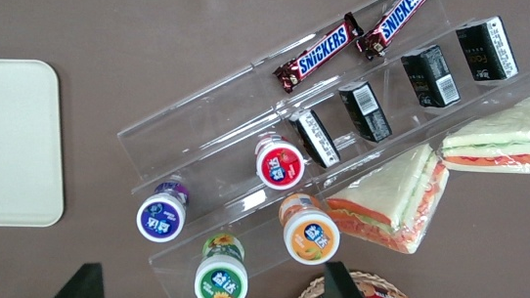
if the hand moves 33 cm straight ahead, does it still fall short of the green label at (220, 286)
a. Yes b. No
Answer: b
